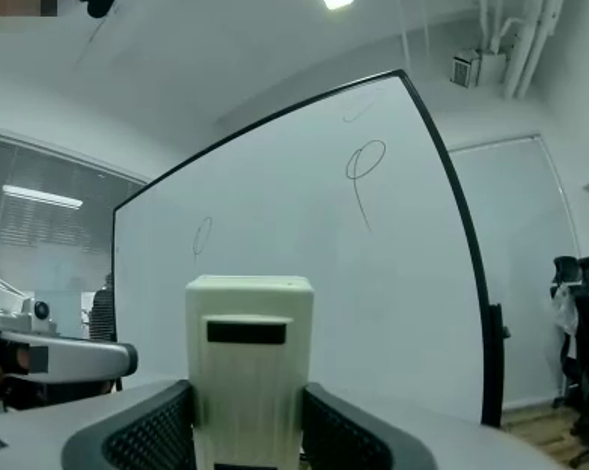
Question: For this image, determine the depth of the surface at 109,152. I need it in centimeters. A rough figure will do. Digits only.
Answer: 153

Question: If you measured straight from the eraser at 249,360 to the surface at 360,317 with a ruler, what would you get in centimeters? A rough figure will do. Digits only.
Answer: 41

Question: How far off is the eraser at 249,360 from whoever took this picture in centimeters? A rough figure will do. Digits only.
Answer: 8

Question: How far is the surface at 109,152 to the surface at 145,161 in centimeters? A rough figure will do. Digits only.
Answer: 36

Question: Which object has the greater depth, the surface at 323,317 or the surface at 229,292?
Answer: surface at 323,317

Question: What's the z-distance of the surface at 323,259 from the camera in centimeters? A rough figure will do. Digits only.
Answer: 50

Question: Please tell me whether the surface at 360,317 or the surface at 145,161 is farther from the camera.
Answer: surface at 145,161

